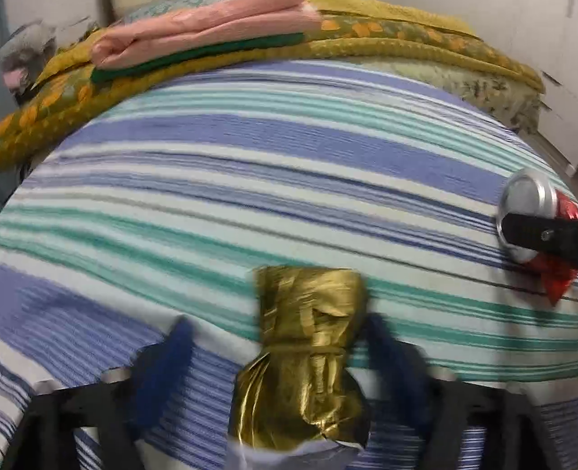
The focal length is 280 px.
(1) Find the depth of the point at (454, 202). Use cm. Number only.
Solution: 18
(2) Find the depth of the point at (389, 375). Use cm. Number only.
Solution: 9
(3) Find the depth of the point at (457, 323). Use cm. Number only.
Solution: 12
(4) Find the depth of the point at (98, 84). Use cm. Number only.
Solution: 27
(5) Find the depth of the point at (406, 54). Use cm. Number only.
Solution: 47
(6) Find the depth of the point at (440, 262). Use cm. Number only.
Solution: 14
